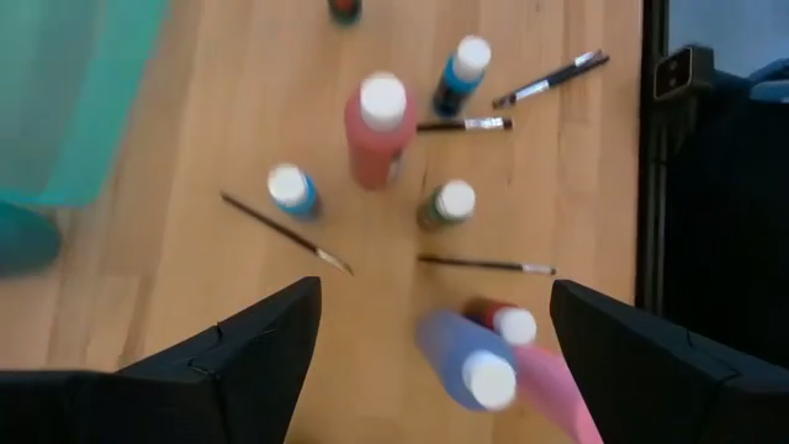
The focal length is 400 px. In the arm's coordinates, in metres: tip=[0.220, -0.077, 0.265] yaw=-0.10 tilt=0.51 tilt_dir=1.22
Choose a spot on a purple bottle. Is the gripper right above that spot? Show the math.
Purple bottle: at (466, 353)
Where the gripper would land: (370, 286)
Error right in the picture ≈ 0.051 m
Error up in the picture ≈ -0.040 m
Picture right, in the arm's axes = (cos(yaw), sin(yaw)) = (cos(-0.10), sin(-0.10)) = (0.995, -0.100)
Picture up, in the arm's axes = (-sin(yaw), cos(yaw)) = (0.100, 0.995)
Move = error right × picture right + error up × picture up = 0.051 × (0.995, -0.100) + (-0.040) × (0.100, 0.995) = (0.047, -0.045) m
New position = tip + move = (0.220, -0.077) + (0.047, -0.045) = (0.267, -0.122) m
Length of the move = √(0.047² + (-0.045)²) = 0.065 m
Lined up (within 0.02 m)? 0.065 ≥ 0.02, so no
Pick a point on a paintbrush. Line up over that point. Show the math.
Paintbrush: at (318, 252)
Where the gripper would land: (370, 286)
Error right in the picture ≈ -0.049 m
Error up in the picture ≈ 0.032 m
Picture right, in the arm's axes = (cos(yaw), sin(yaw)) = (cos(-0.10), sin(-0.10)) = (0.995, -0.100)
Picture up, in the arm's axes = (-sin(yaw), cos(yaw)) = (0.100, 0.995)
Move = error right × picture right + error up × picture up = -0.049 × (0.995, -0.100) + 0.032 × (0.100, 0.995) = (-0.046, 0.037) m
New position = tip + move = (0.220, -0.077) + (-0.046, 0.037) = (0.174, -0.040) m
Length of the move = √((-0.046)² + 0.037²) = 0.059 m
Lined up already (within 0.02 m)? 0.059 ≥ 0.02, so no
